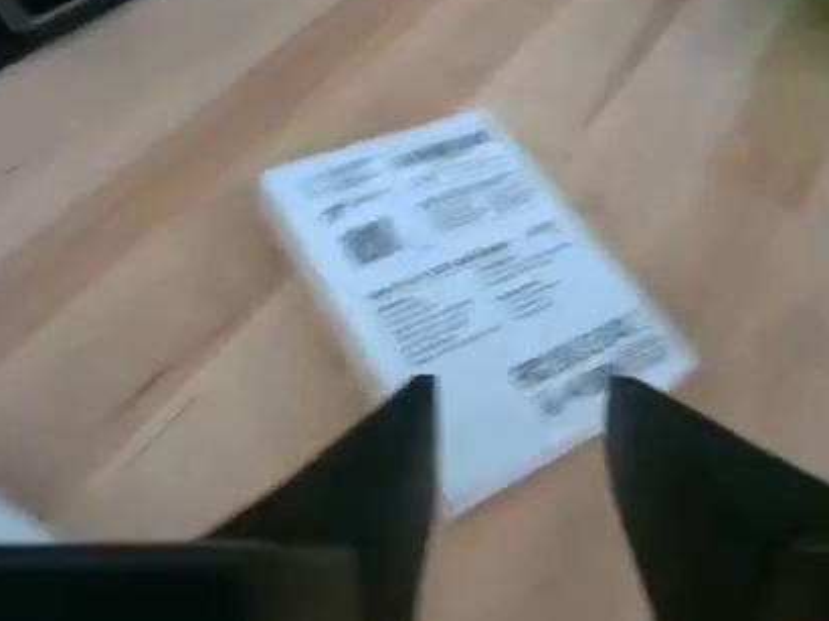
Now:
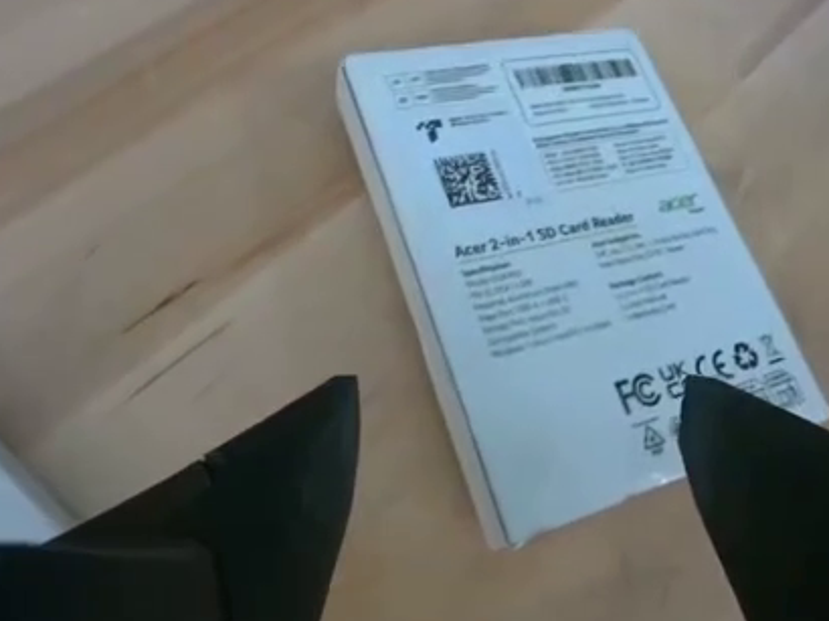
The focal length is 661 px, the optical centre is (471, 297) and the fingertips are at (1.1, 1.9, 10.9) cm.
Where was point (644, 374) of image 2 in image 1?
[536, 358]
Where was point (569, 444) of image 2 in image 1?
[483, 421]
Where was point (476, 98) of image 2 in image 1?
[368, 182]
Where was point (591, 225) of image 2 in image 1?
[475, 256]
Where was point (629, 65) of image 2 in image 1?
[486, 134]
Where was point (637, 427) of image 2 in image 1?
[536, 398]
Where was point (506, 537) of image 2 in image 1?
[451, 507]
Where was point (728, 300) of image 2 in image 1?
[596, 291]
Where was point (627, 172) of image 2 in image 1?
[498, 212]
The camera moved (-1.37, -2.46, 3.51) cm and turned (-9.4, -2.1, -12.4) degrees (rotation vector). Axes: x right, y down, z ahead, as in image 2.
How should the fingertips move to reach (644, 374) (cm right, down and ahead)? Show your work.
Same point in image 1: (536, 358)
Lens distortion: small
Without the rotation = (536, 358) rotated by (9.4, 2.1, 12.4) degrees = (557, 265)
Parallax in y = 265 − 374 = -109 px
Pixels from centre = 265 − 297 = -32 px
Depth = (focal length × move down − pixels from centre × move ahead) / parallax = (661 × (-2.46) − (-32) × 3.51) / (-109) = (-1626.06 − (-112.32)) / (-109) = -1513.74 / (-109) = 13.9 cm
Right of the camera = (x − centre x) × depth / focal length = (644 − 471) × 13.9 / 661 = 3.6 cm
Down from the camera = (y − centre y) × depth / focal length = (374 − 297) × 13.9 / 661 = 1.6 cm
From the fingertips = (right, down, depth) − fingertips = (3.6, 1.6, 13.9) − (1.1, 1.9, 10.9) = (2.5, -0.3, 3.0) cm
If I closed now, would that point be between the fingertips? no
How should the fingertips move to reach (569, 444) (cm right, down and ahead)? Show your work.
Same point in image 1: (483, 421)
Lens distortion: small
Without the rotation = (483, 421) rotated by (9.4, 2.1, 12.4) degrees = (492, 314)
Parallax in y = 314 − 444 = -130 px
Pixels from centre = 314 − 297 = 17 px
Depth = (focal length × move down − pixels from centre × move ahead) / parallax = (661 × (-2.46) − 17 × 3.51) / (-130) = (-1626.06 − 59.67) / (-130) = -1685.73 / (-130) = 13.0 cm
Right of the camera = (x − centre x) × depth / focal length = (569 − 471) × 13.0 / 661 = 1.9 cm
Down from the camera = (y − centre y) × depth / focal length = (444 − 297) × 13.0 / 661 = 2.9 cm
From the fingertips = (right, down, depth) − fingertips = (1.9, 2.9, 13.0) − (1.1, 1.9, 10.9) = (0.8, 1.0, 2.1) cm
If I closed now, would that point be between the fingertips? no
